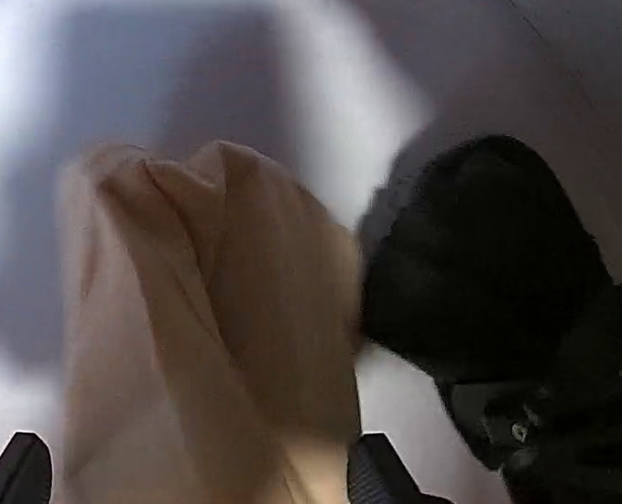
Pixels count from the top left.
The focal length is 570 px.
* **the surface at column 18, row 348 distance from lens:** 238 mm.
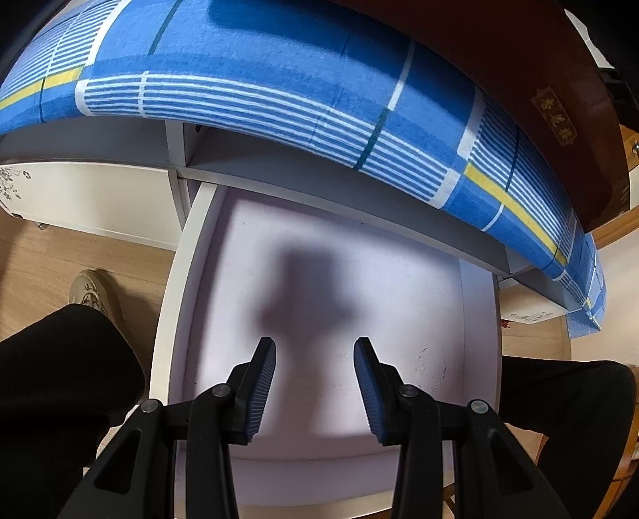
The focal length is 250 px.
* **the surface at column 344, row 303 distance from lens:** 305 mm.
